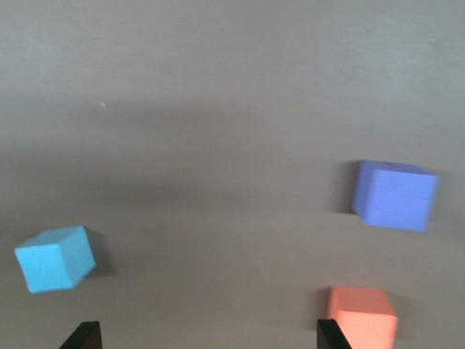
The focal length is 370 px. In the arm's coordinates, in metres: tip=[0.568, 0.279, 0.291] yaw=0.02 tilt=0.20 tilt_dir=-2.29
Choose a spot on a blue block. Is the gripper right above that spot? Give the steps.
Blue block: pixel (394, 196)
Spot straight below the gripper: (254, 180)
Error right in the picture ≈ 0.146 m
Error up in the picture ≈ -0.001 m
Picture right, in the arm's axes = (cos(yaw), sin(yaw)) = (cos(0.02), sin(0.02)) = (1.000, 0.020)
Picture up, in the arm's axes = (-sin(yaw), cos(yaw)) = (-0.020, 1.000)
Move = error right × picture right + error up × picture up = 0.146 × (1.000, 0.020) + (-0.001) × (-0.020, 1.000) = (0.146, 0.002) m
Target = tip + move = (0.568, 0.279) + (0.146, 0.002) = (0.714, 0.281) m
Length of the move = √(0.146² + 0.002²) = 0.146 m
Lined up (within 0.02 m)? 0.146 ≥ 0.02, so no
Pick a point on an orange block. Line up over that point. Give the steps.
Orange block: pixel (365, 315)
Spot straight below the gripper: (254, 180)
Error right in the picture ≈ 0.130 m
Error up in the picture ≈ -0.145 m
Picture right, in the arm's axes = (cos(yaw), sin(yaw)) = (cos(0.02), sin(0.02)) = (1.000, 0.020)
Picture up, in the arm's axes = (-sin(yaw), cos(yaw)) = (-0.020, 1.000)
Move = error right × picture right + error up × picture up = 0.130 × (1.000, 0.020) + (-0.145) × (-0.020, 1.000) = (0.133, -0.142) m
Target = tip + move = (0.568, 0.279) + (0.133, -0.142) = (0.701, 0.137) m
Length of the move = √(0.133² + (-0.142)²) = 0.195 m
Lined up before the move (within 0.02 m)? 0.195 ≥ 0.02, so no
